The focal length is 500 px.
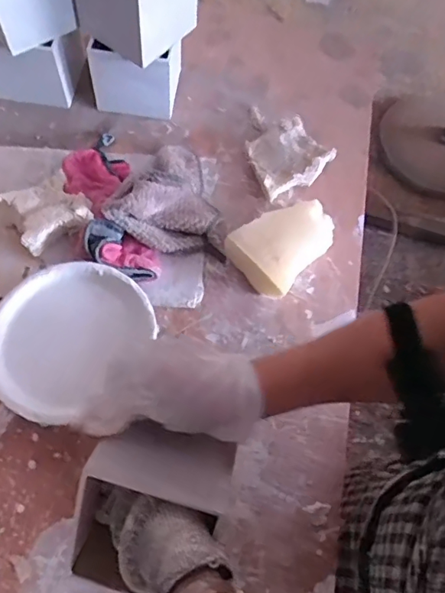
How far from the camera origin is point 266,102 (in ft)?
2.537

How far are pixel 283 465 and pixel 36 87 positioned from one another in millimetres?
603

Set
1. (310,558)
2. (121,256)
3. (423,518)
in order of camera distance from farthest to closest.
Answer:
1. (121,256)
2. (310,558)
3. (423,518)

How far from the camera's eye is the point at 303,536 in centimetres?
51.5

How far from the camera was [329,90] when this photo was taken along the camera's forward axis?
2.495ft

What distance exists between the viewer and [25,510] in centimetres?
50.9

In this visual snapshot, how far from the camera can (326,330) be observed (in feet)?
1.988

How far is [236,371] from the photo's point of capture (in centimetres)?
41.2

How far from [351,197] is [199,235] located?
0.238 m

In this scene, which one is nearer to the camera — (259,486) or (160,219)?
(259,486)

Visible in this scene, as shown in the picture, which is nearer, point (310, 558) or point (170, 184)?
point (310, 558)

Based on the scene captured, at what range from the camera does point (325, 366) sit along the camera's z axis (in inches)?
15.45

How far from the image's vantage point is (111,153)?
689 mm

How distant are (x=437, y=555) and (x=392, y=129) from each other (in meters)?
1.456

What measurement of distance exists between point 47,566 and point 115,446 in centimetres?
17.5

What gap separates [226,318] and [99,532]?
0.860ft

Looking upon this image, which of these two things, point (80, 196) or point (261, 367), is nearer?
point (261, 367)

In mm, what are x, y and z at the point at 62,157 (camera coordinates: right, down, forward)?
(-222, -194, 674)

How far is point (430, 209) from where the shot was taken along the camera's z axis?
1470 mm

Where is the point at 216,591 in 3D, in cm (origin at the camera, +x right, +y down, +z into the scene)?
(-0.4, 19.6, 35.0)

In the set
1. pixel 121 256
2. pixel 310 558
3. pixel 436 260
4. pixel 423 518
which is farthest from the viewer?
pixel 436 260

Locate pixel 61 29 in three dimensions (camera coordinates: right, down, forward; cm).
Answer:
(-21.6, -36.0, 64.1)

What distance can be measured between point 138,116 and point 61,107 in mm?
117
